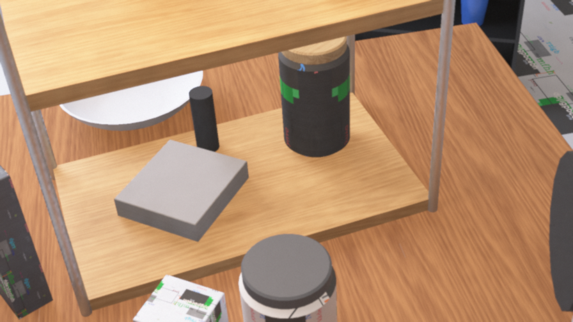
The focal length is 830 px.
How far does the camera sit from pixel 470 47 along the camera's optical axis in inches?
45.28

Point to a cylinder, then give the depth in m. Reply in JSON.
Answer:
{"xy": [204, 118], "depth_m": 0.940}

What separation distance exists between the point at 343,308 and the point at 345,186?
0.529 ft

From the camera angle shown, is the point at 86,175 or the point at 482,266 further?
the point at 86,175

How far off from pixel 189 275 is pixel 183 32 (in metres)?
0.255

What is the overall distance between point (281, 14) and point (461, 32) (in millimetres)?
520

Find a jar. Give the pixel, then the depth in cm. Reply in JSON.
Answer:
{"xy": [316, 98], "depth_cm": 89.7}

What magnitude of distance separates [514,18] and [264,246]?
5.604 feet

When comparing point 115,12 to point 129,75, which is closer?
point 129,75

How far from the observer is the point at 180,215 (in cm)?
85.6

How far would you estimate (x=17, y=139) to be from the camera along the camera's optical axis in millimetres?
1041

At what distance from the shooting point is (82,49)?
0.702 m

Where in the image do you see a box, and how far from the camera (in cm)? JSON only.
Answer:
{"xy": [182, 190], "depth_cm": 88.7}

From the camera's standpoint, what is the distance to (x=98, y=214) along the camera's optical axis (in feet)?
2.959

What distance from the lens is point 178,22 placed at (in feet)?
2.390

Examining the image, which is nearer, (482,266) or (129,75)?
(129,75)

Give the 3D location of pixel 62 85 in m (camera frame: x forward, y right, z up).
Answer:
(0.661, -0.178, 0.060)

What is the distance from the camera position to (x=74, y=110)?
1.046 meters

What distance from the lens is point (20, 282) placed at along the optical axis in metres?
0.791

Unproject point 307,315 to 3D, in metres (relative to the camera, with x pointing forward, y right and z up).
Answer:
(0.689, 0.018, -0.128)
